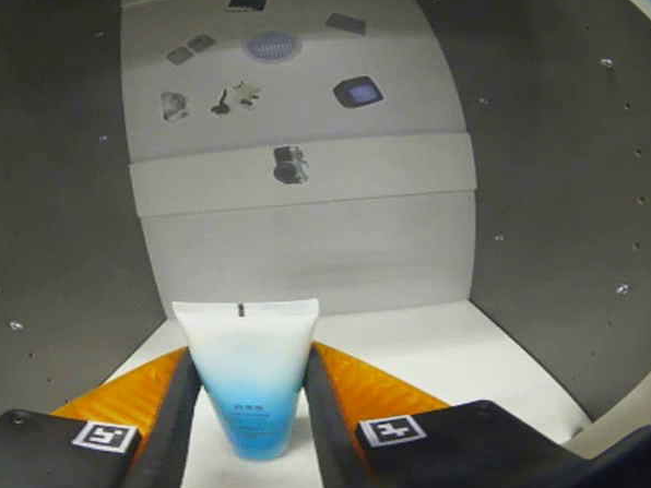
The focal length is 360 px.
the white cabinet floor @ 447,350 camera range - 12.4 in
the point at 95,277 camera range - 11.0 in
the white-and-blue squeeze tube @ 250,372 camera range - 4.8 in
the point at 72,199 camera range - 10.1 in
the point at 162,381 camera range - 4.2 in
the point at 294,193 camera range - 15.6 in
